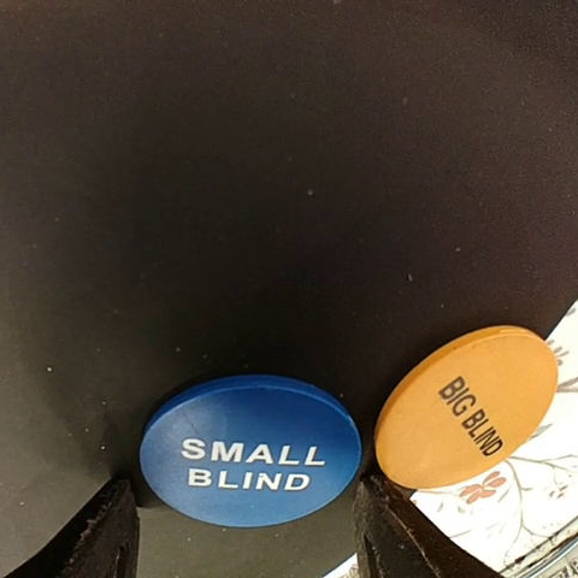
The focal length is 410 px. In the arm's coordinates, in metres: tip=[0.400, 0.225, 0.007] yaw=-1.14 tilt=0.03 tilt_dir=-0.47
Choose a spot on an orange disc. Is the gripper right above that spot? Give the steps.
Orange disc: pixel (475, 400)
Where the gripper would land: (245, 497)
Error right in the image ≈ 0.050 m
Error up in the image ≈ 0.031 m
Image right, in the arm's axes = (cos(yaw), sin(yaw)) = (cos(-1.14), sin(-1.14)) = (0.418, -0.909)
Image up, in the arm's axes = (-sin(yaw), cos(yaw)) = (0.909, 0.418)
Move = error right × image right + error up × image up = 0.050 × (0.418, -0.909) + 0.031 × (0.909, 0.418) = (0.049, -0.032) m
Goal = tip + move = (0.400, 0.225) + (0.049, -0.032) = (0.449, 0.193) m
Distance to move = √(0.049² + (-0.032)²) = 0.059 m
Lined up (within 0.02 m)? 0.059 ≥ 0.02, so no
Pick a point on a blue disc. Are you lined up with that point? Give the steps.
Blue disc: pixel (245, 450)
Where the gripper would land: (245, 497)
Error right in the image ≈ 0.000 m
Error up in the image ≈ 0.024 m
Image right, in the arm's axes = (cos(yaw), sin(yaw)) = (cos(-1.14), sin(-1.14)) = (0.418, -0.909)
Image up, in the arm's axes = (-sin(yaw), cos(yaw)) = (0.909, 0.418)
Move = error right × image right + error up × image up = 0.000 × (0.418, -0.909) + 0.024 × (0.909, 0.418) = (0.022, 0.010) m
Goal = tip + move = (0.400, 0.225) + (0.022, 0.010) = (0.422, 0.235) m
Distance to move = √(0.022² + 0.010²) = 0.024 m
Lined up (within 0.02 m)? 0.024 ≥ 0.02, so no
